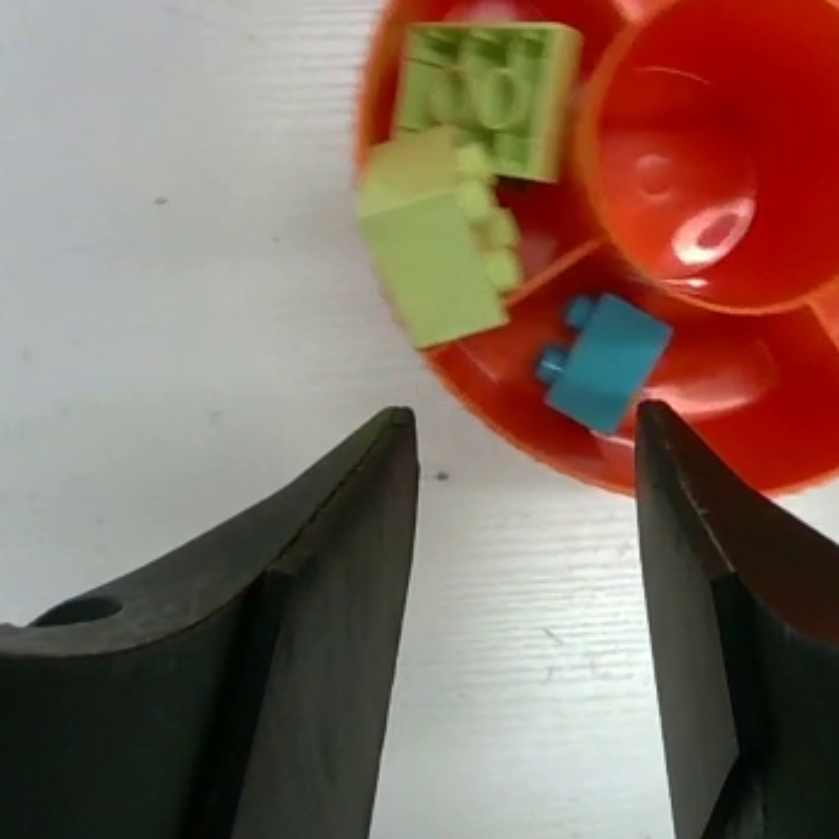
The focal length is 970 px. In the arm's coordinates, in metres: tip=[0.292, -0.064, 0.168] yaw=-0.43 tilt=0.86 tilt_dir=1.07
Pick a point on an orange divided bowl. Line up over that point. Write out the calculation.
Orange divided bowl: at (806, 178)
Going straight down, the gripper lands at: (508, 371)
Gap right in the image ≈ 0.074 m
Gap up in the image ≈ 0.047 m
Image right, in the arm's axes = (cos(yaw), sin(yaw)) = (cos(-0.43), sin(-0.43)) = (0.909, -0.417)
Image up, in the arm's axes = (-sin(yaw), cos(yaw)) = (0.417, 0.909)
Move = gap right * image right + gap up * image up = 0.074 * (0.909, -0.417) + 0.047 * (0.417, 0.909) = (0.087, 0.012) m
Target = tip + move = (0.292, -0.064) + (0.087, 0.012) = (0.379, -0.052) m
Length of the move = sqrt(0.087^2 + 0.012^2) = 0.088 m
Lined up already (within 0.02 m)? 0.088 >= 0.02, so no
